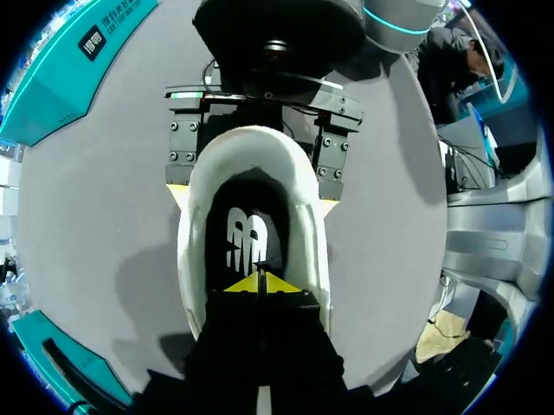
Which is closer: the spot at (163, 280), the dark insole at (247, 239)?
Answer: The closer one is the dark insole at (247, 239).
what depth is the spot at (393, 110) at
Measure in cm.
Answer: Roughly 20.5 centimeters.
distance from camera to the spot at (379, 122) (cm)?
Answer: Around 19.9 centimeters.
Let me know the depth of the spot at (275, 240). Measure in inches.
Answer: Roughly 5.0 inches.
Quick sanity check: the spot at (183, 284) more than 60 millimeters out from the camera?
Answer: yes
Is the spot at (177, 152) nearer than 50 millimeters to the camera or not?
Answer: no
